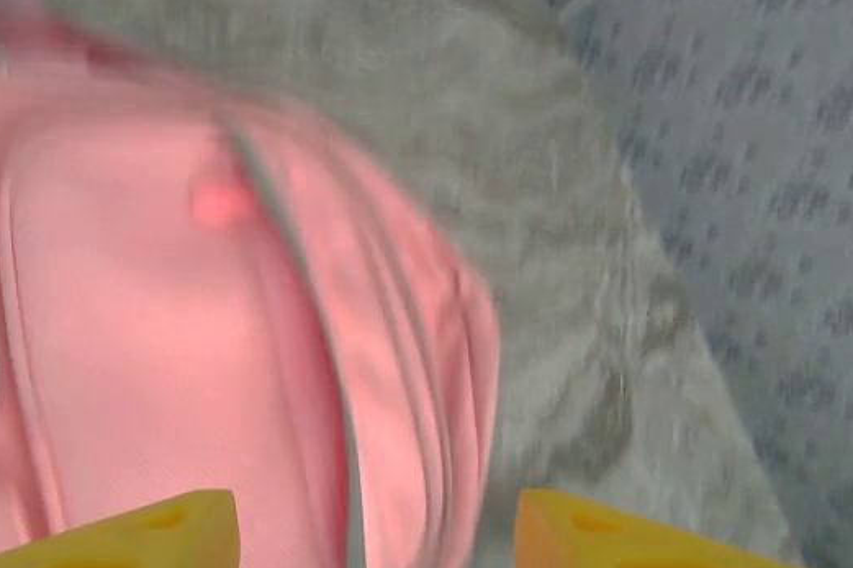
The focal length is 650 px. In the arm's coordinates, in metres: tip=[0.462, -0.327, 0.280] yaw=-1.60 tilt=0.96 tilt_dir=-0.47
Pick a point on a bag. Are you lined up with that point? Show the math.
Bag: pixel (131, 284)
Where the gripper would land, going straight down: (91, 540)
Gap right in the picture ≈ -0.015 m (as if seen from straight overhead; perspective puts the point's pixel right of the landing spot)
Gap up in the picture ≈ 0.090 m
Picture right, in the arm's axes = (cos(yaw), sin(yaw)) = (cos(-1.60), sin(-1.60)) = (-0.029, -1.000)
Picture up, in the arm's axes = (-sin(yaw), cos(yaw)) = (1.000, -0.029)
Move = gap right · picture right + gap up · picture up = -0.015 · (-0.029, -1.000) + 0.090 · (1.000, -0.029) = (0.090, 0.012) m
Goal = tip + move = (0.462, -0.327) + (0.090, 0.012) = (0.552, -0.315) m
Length of the move = √(0.090² + 0.012²) = 0.091 m
Lined up (within 0.02 m)? 0.091 ≥ 0.02, so no
